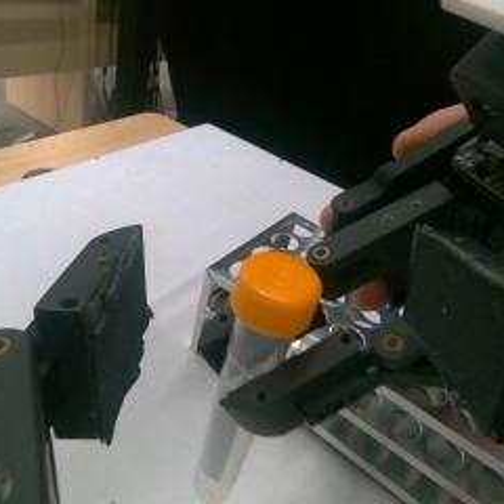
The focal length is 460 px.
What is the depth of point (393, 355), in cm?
11.6
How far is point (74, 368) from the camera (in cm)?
7.4
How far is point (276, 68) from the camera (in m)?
1.214
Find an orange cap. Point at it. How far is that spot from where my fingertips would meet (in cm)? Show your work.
Where the fingertips would meet: at (271, 260), depth ~ 11.2 cm
Orange cap: at (276, 295), depth ~ 10.6 cm
Forward = object depth - fingertip depth = 10.6 - 11.2 = -0.6 cm
Right of the fingertips ~ 0.1 cm
Down from the fingertips ~ 0.8 cm
Straight-line distance = sqrt(forward**2 + right**2 + down**2) = sqrt((-0.6)**2 + 0.1**2 + 0.8**2) = 1.0 cm
